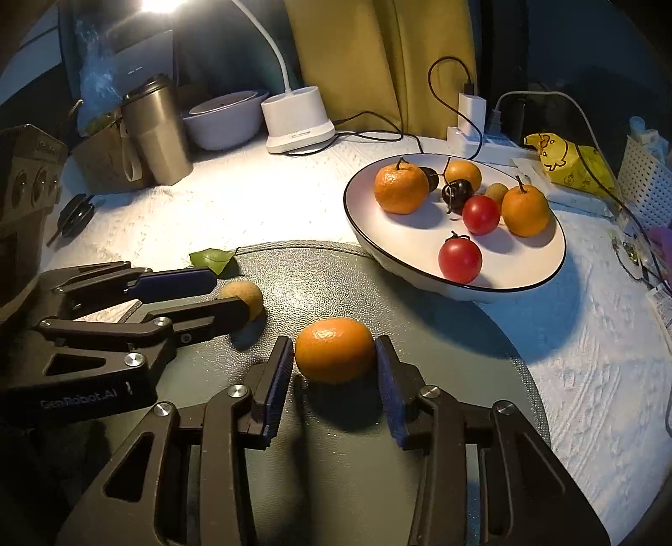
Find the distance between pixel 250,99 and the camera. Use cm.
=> 32 cm
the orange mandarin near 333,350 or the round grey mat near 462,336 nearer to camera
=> The orange mandarin
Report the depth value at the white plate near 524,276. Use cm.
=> 14 cm
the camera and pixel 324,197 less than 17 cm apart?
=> No
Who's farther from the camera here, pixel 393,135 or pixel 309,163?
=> Pixel 393,135
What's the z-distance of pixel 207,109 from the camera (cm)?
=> 34 cm
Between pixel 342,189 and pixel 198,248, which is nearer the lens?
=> Pixel 198,248
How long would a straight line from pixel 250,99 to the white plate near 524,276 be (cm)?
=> 41 cm
